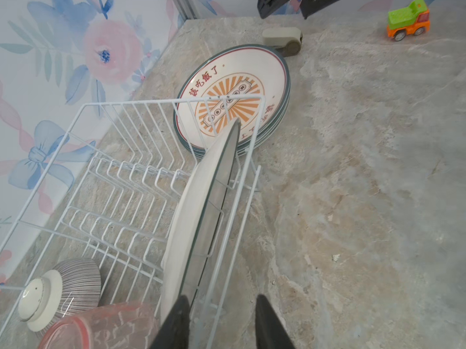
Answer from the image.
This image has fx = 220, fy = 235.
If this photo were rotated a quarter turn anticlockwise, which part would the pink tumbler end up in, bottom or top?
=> bottom
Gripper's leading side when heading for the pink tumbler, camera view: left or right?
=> left
